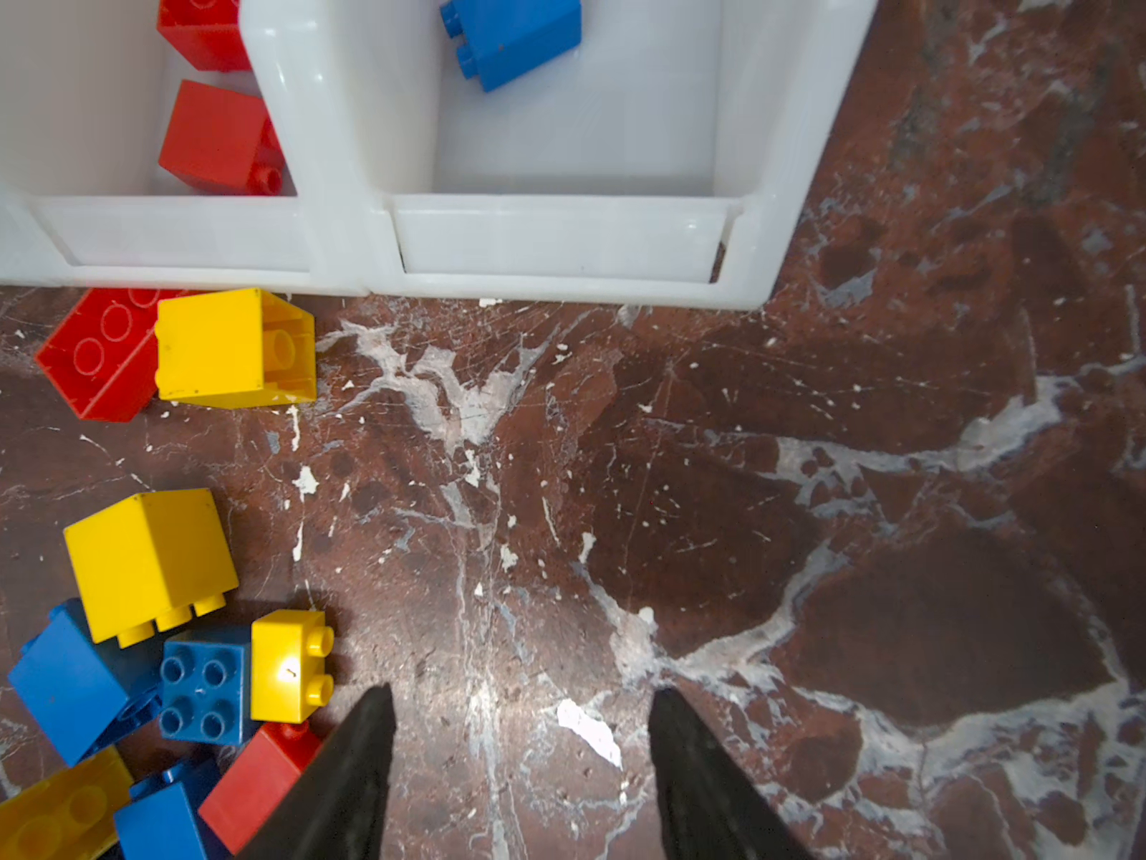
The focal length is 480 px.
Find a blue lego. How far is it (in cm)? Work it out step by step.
Position in the image: (512, 38)
Opposite edges: (459, 46), (577, 46)
Size in pixels = 577 - 459 = 118 px
Actual size ≈ 4.2 cm
Depth = focal length * actual size / size in pixels = 480 * 4.2 / 118 = 17.1 cm
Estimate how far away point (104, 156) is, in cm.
17.9
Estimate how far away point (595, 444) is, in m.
0.170
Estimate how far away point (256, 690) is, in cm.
16.9
